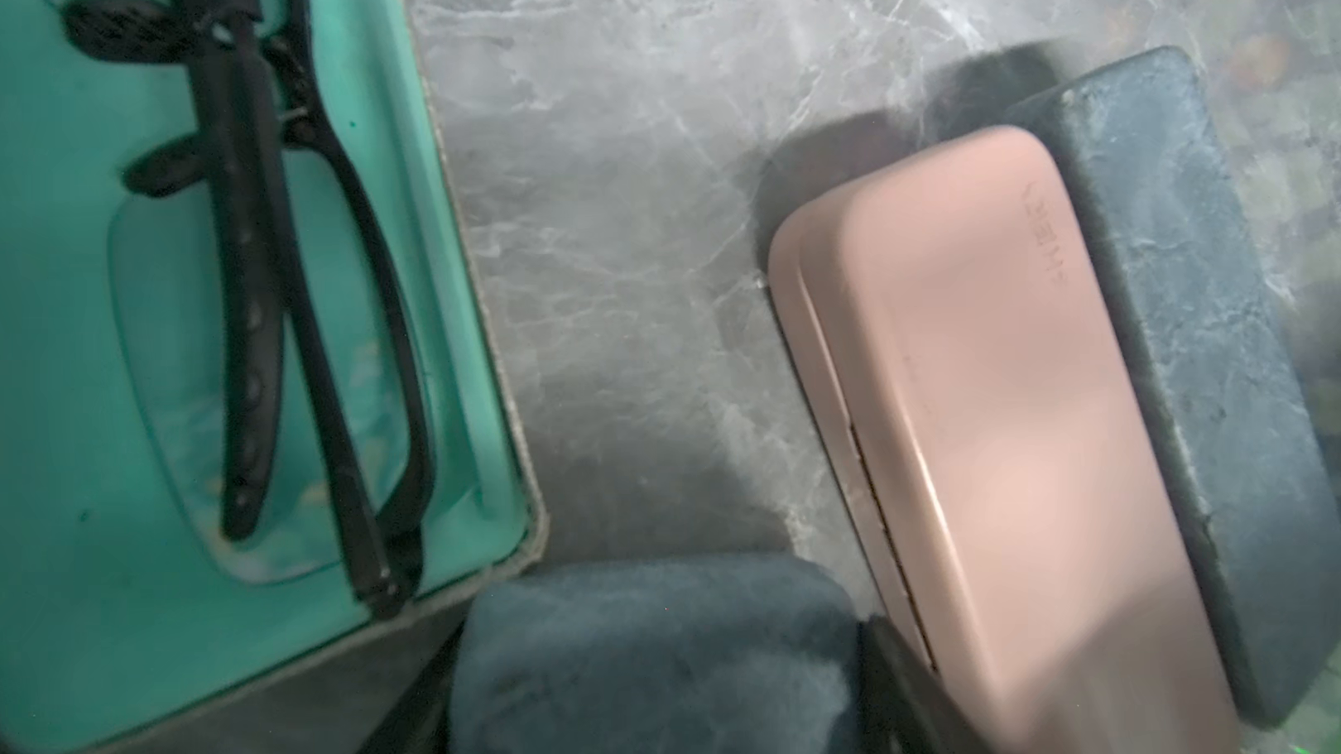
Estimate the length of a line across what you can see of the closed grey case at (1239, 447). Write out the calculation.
Real size: about 16.2 cm
Opposite edges: (1092, 72), (1324, 664)
Apparent size = sqrt((1324 - 1092)^2 + (664 - 72)^2) = 636 px
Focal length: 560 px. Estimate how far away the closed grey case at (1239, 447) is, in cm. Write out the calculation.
Distance from the camera = focal length * real size / apparent size = 560 * 16.2 / 636 = 14.3 cm
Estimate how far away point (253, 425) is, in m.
0.074
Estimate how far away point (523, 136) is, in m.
0.109
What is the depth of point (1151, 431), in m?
0.134
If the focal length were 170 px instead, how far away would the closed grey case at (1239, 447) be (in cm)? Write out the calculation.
Distance from the camera = focal length * real size / apparent size = 170 * 16.2 / 636 = 4.3 cm
